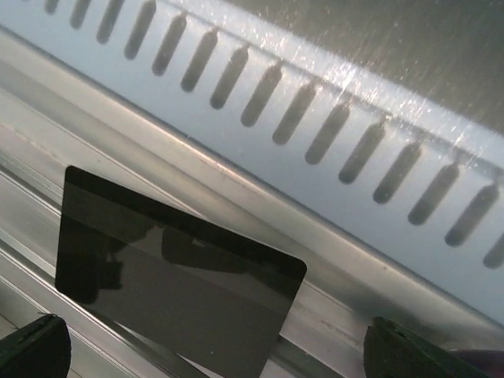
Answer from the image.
What forward distance along the gripper's pointing direction separates the fingertips from the slotted metal strip at (308, 135)?
Options: 0.6 inches | 1.1 inches
1.1 inches
Is the gap between the fingertips and the dark credit card at (177, 287) smaller than 0.7 inches?
Options: No | Yes
No
Across and up/down, how far is the slotted metal strip at (308, 135) from where the TCP is pointing?
Options: left: 1.0 inches, up: 1.9 inches | left: 1.0 inches, down: 1.9 inches | right: 1.0 inches, up: 1.9 inches | right: 1.0 inches, down: 1.9 inches
right: 1.0 inches, up: 1.9 inches
